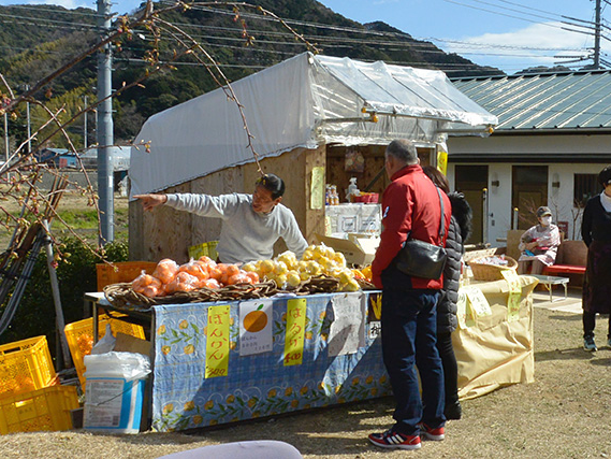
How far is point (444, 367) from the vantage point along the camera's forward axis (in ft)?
16.7

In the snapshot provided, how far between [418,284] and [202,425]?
176 cm

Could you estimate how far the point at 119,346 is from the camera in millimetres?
5034

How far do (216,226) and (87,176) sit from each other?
7.10 m

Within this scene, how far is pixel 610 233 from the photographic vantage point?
23.3 feet

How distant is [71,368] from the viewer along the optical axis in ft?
24.3

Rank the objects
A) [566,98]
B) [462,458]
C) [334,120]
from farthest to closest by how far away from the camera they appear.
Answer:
[566,98] → [334,120] → [462,458]

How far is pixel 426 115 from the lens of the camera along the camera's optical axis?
346 inches

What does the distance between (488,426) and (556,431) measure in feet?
1.58

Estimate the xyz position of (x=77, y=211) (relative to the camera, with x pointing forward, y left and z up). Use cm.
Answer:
(3748, 1222, 98)

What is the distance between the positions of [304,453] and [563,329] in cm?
513

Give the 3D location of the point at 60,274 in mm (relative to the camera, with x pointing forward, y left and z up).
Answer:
(8234, 2888, -532)

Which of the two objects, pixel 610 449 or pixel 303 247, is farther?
pixel 303 247

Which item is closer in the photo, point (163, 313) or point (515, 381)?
point (163, 313)

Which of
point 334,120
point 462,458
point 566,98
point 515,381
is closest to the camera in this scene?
point 462,458

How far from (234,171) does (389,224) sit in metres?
5.20

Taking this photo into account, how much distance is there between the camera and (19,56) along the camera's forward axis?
4025 cm

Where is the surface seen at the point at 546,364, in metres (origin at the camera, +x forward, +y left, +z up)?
(6.75, -2.35, -1.32)

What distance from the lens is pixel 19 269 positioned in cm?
742

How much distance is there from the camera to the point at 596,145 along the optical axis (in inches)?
597

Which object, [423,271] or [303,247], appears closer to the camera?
[423,271]

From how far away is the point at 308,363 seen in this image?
205 inches

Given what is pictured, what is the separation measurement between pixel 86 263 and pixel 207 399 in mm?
4255
